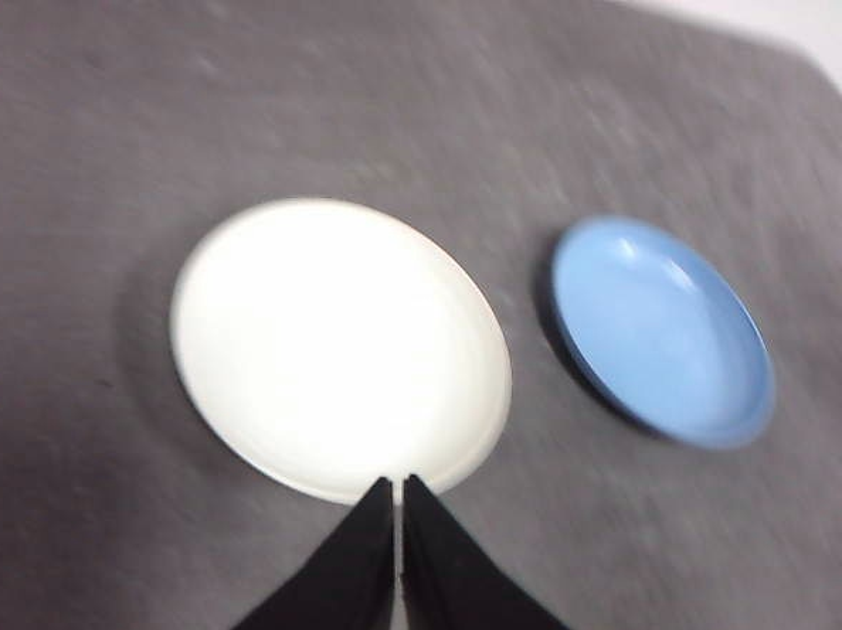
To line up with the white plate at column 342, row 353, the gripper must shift left.
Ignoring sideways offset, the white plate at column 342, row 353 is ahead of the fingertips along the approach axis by twenty-six centimetres.
